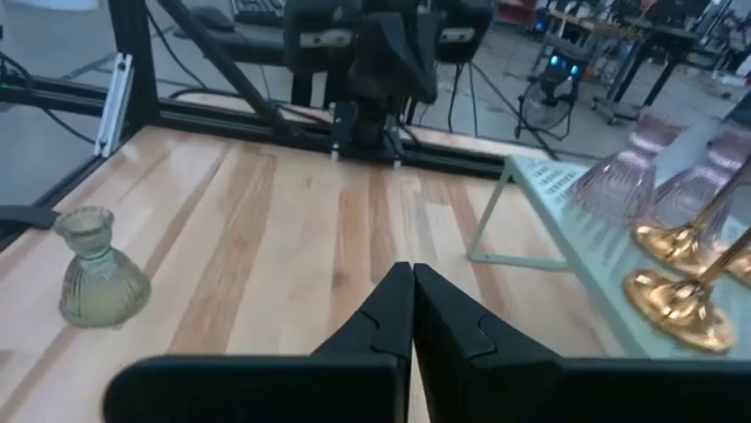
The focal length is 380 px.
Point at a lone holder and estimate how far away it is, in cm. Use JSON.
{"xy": [101, 270], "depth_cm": 30.7}
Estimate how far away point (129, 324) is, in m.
0.324
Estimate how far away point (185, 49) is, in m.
0.783
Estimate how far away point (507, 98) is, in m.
3.886
